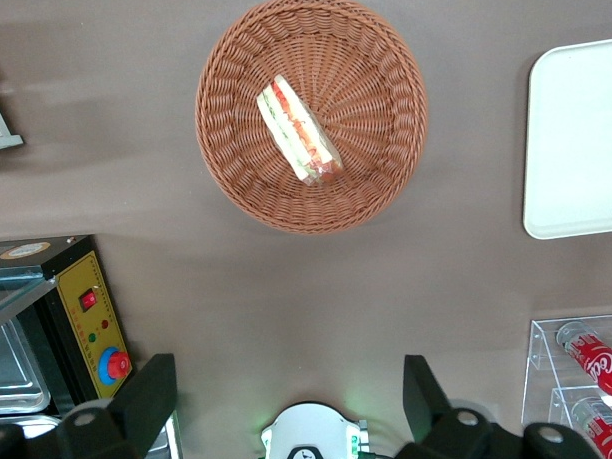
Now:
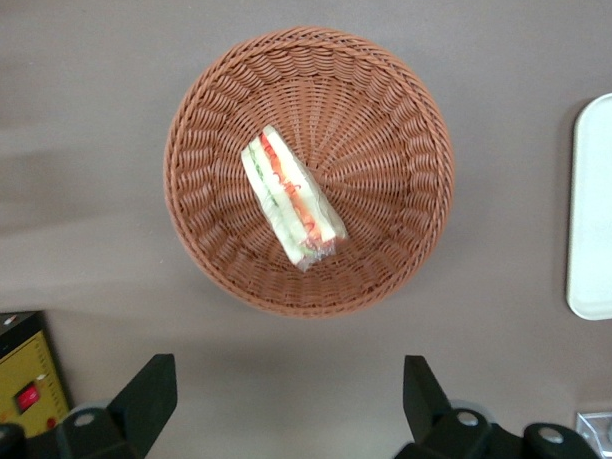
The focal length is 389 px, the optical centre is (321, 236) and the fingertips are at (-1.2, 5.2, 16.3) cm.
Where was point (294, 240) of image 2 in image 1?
[300, 162]
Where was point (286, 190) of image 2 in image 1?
[294, 125]
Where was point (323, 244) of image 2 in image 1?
[323, 165]
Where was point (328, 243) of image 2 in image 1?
[326, 164]
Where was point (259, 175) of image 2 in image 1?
[272, 115]
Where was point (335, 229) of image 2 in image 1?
[332, 156]
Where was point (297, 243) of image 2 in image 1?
[303, 164]
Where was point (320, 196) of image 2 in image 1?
[320, 132]
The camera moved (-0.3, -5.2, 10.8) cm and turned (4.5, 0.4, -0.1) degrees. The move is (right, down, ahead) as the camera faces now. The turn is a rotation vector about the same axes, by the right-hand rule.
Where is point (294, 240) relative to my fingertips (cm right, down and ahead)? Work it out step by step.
In image 1: (300, 162)
Lens distortion: small
Without the rotation = (300, 162) rotated by (-4.5, -0.4, 0.1) degrees = (298, 193)
Parallax in y = 193 - 240 = -47 px
Pixels from centre = 193 - 236 = -43 px
Depth = (focal length * move down - pixels from centre * move ahead) / parallax = (389 * (-5.2) - (-43) * 10.8) / (-47) = (-2022.8 - (-464.4)) / (-47) = -1558.4 / (-47) = 33.2 cm
Right of the camera = (x - centre x) * depth / focal length = (294 - 321) * 33.2 / 389 = -2.3 cm
Down from the camera = (y - centre y) * depth / focal length = (240 - 236) * 33.2 / 389 = 0.3 cm
From the fingertips = (right, down, depth) - fingertips = (-2.3, 0.3, 33.2) - (-1.2, 5.2, 16.3) = (-1.1, -4.9, 16.9) cm
Would the fingertips close on that exact spot? no
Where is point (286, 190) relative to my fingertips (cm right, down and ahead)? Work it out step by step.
In image 1: (294, 125)
Lens distortion: small
Without the rotation = (294, 125) rotated by (-4.5, -0.4, 0.1) degrees = (292, 157)
Parallax in y = 157 - 190 = -33 px
Pixels from centre = 157 - 236 = -79 px
Depth = (focal length * move down - pixels from centre * move ahead) / parallax = (389 * (-5.2) - (-79) * 10.8) / (-33) = (-2022.8 - (-853.2)) / (-33) = -1169.6 / (-33) = 35.4 cm
Right of the camera = (x - centre x) * depth / focal length = (286 - 321) * 35.4 / 389 = -3.2 cm
Down from the camera = (y - centre y) * depth / focal length = (190 - 236) * 35.4 / 389 = -4.2 cm
From the fingertips = (right, down, depth) - fingertips = (-3.2, -4.2, 35.4) - (-1.2, 5.2, 16.3) = (-2.0, -9.4, 19.1) cm
Would the fingertips close on that exact spot? no
